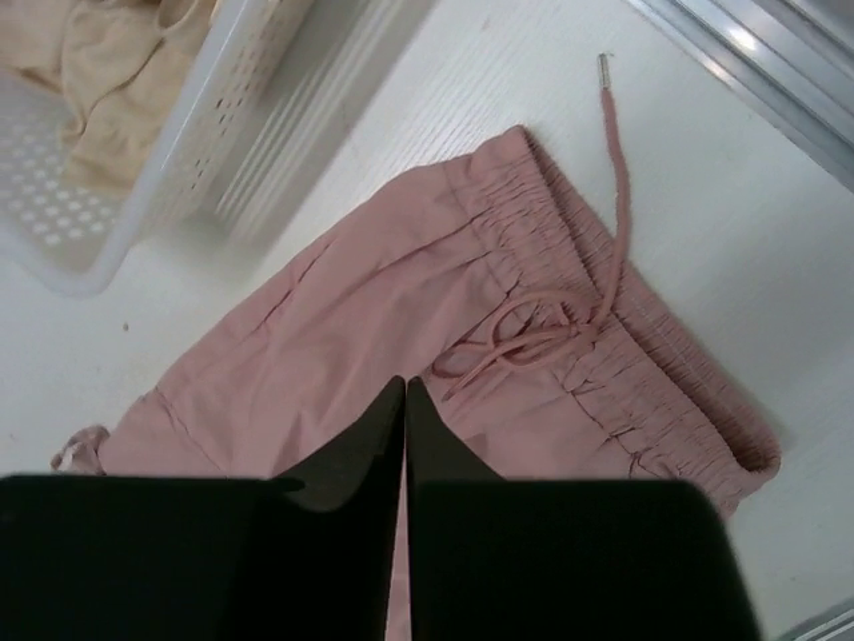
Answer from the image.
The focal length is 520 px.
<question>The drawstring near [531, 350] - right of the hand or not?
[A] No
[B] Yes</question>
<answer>[B]</answer>
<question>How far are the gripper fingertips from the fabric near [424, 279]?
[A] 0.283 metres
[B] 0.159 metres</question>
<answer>[B]</answer>
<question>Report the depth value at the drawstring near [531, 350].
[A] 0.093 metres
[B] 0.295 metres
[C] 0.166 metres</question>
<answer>[B]</answer>
